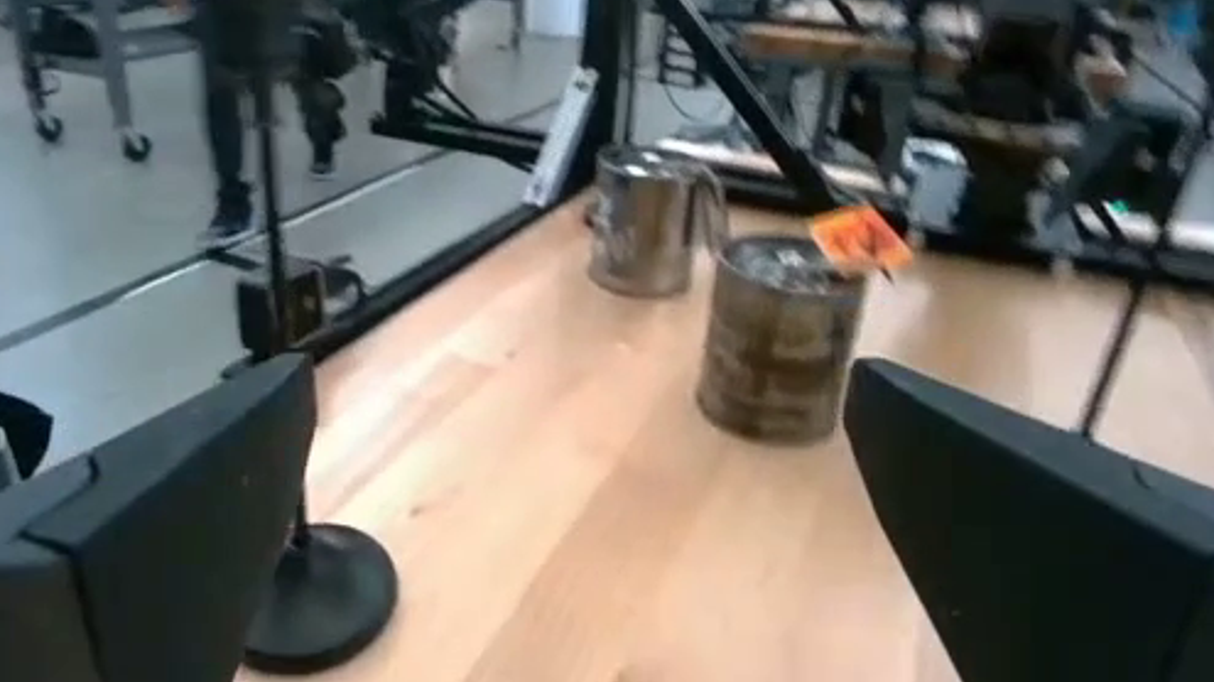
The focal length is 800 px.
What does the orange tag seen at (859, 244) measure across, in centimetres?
4.2 cm

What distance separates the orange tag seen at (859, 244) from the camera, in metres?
0.413 m

